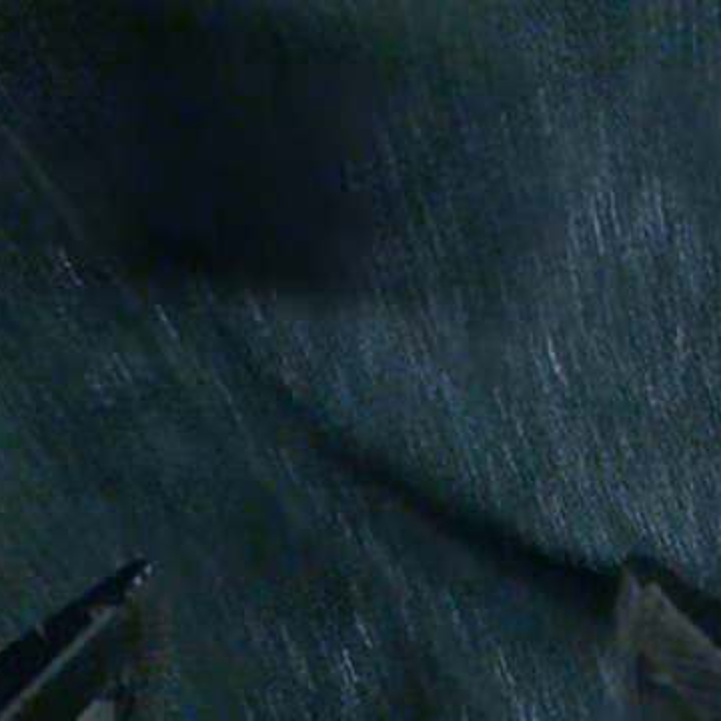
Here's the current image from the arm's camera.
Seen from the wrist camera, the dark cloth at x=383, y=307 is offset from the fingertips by 2 mm right.
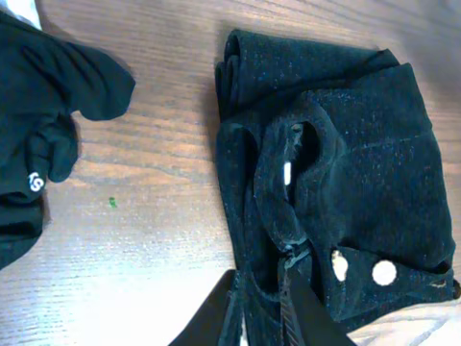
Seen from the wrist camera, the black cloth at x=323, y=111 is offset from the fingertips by 55 mm right.
